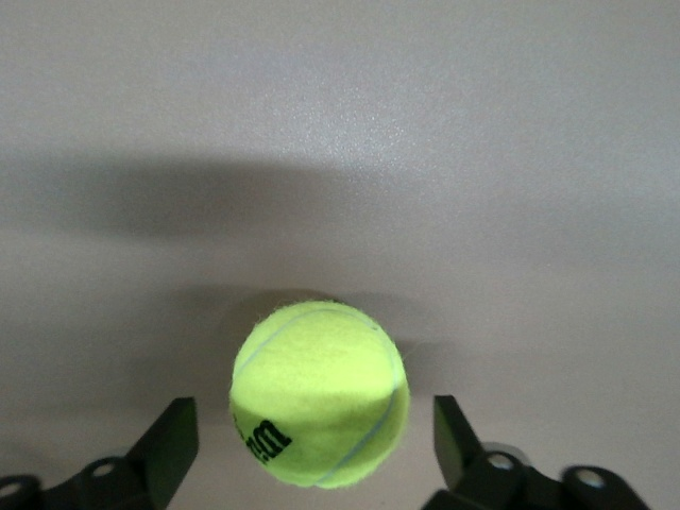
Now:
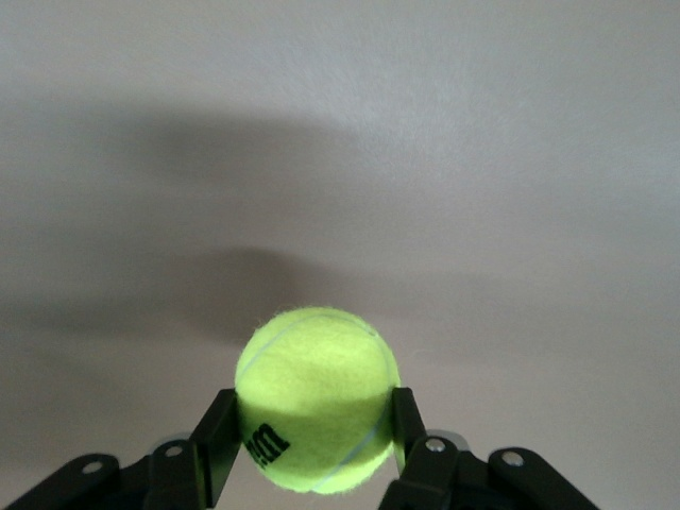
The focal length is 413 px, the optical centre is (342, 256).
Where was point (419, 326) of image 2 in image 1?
[444, 373]
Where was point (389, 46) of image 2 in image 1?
out of view
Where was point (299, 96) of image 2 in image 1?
[250, 49]
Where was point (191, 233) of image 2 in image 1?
[107, 258]
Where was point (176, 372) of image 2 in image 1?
hidden
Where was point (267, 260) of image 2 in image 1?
[220, 292]
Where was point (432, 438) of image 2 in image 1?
on the gripper
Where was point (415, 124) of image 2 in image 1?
[420, 84]
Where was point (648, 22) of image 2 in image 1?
out of view
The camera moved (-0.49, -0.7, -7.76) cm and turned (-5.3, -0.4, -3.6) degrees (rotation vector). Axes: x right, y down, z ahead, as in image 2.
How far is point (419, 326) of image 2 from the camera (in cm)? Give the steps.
Same point in image 1: (444, 373)
Lens distortion: small
Without the rotation = (444, 373) rotated by (5.3, 0.4, 3.6) degrees = (439, 339)
Shift in x = 439 - 419 = 20 px
Pixels from centre = 439 - 342 = 97 px
Depth = (focal length × move right - pixels from centre × move ahead) / shift = (413 × (-0.49) - 97 × (-7.76)) / 20 = (-202.37 - (-752.72)) / 20 = 550.35 / 20 = 27.5 cm
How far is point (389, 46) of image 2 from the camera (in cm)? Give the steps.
Same point in image 1: out of view, so can't triangulate
Depth ≈ 22.4 cm
